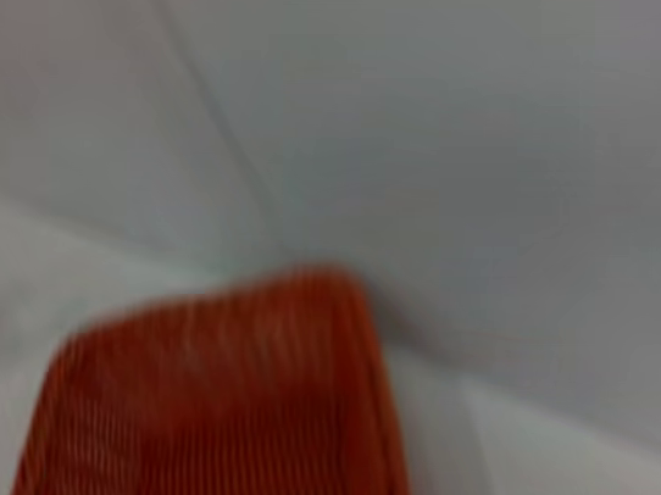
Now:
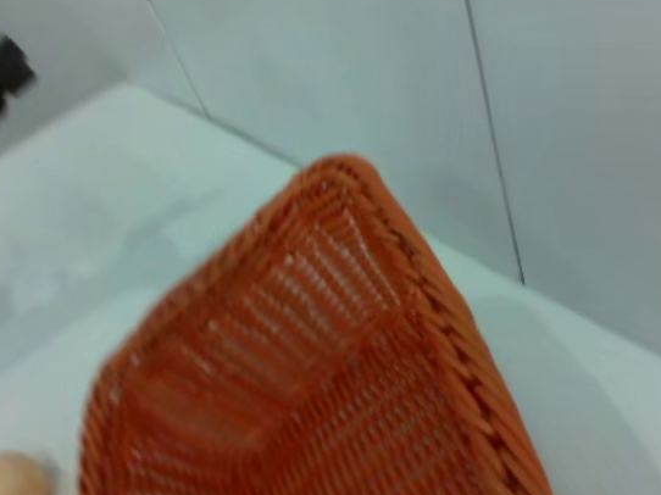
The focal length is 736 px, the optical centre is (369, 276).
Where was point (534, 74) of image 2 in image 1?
[289, 194]
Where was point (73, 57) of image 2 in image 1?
out of view
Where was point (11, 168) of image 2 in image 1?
out of view
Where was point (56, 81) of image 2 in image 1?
out of view
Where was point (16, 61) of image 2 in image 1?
out of view
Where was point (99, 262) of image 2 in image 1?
out of view
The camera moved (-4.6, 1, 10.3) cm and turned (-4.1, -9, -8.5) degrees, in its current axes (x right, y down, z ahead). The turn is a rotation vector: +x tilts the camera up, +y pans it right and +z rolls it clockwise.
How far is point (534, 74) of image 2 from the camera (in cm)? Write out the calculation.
In image 1: (289, 194)
Lens distortion: small
Without the rotation = (289, 194) rotated by (4.1, 9, 8.5) degrees = (421, 138)
Shift in x = 421 - 534 = -113 px
Pixels from centre = 421 - 369 = 52 px
Depth = (focal length * move right - pixels from centre * move ahead) / shift = (736 * (-4.6) - 52 * 10.3) / (-113) = (-3385.6 - 535.6) / (-113) = -3921.2 / (-113) = 34.7 cm
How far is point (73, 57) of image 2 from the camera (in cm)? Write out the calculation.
In image 1: out of view, so can't triangulate
Depth ≈ 82.8 cm
